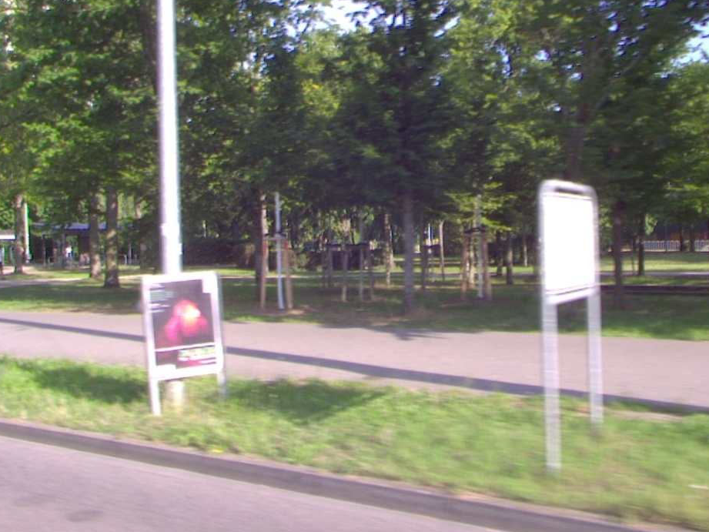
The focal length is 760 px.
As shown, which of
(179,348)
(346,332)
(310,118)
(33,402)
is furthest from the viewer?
(310,118)

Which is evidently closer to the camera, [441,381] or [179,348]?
[179,348]

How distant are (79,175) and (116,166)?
124cm

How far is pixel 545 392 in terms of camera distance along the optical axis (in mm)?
6815

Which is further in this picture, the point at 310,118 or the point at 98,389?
the point at 310,118

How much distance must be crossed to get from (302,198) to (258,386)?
1272cm

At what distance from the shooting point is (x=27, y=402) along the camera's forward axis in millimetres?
7387

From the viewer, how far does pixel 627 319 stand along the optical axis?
1197cm

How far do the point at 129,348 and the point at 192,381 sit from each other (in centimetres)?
308

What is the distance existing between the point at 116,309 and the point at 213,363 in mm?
10077

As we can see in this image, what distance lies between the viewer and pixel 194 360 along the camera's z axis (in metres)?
6.84

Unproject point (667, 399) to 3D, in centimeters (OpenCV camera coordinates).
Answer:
(266, 108, 635)

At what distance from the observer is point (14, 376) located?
853 centimetres

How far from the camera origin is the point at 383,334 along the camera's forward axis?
10.8 meters

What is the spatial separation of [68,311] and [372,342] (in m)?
8.79

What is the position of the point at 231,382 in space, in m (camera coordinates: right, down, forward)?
(-1.25, 1.14, 7.73)

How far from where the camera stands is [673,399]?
636cm

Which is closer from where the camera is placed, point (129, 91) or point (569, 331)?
point (569, 331)

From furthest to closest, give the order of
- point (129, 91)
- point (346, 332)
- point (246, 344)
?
1. point (129, 91)
2. point (346, 332)
3. point (246, 344)

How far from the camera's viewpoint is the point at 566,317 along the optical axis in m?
11.9

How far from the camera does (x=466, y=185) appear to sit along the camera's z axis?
13294 mm

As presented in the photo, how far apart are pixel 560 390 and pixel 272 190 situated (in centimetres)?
930

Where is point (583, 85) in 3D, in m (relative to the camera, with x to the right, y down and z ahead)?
(3.22, -2.44, 10.49)
